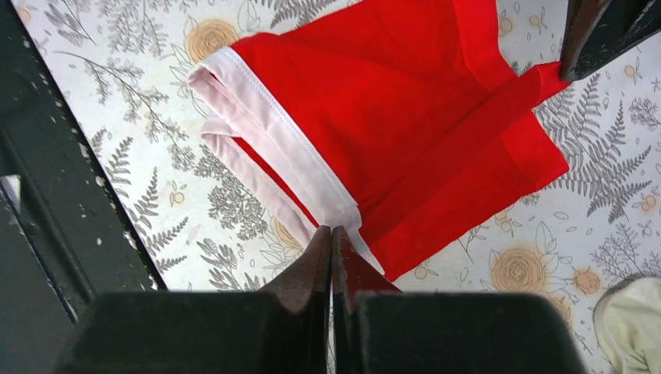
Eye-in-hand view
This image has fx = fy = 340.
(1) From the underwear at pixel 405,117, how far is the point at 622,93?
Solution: Best guess: 7.3 inches.
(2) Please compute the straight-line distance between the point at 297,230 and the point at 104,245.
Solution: Around 5.5 inches, point to point.
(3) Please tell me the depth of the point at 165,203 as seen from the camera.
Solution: Roughly 9.7 inches.
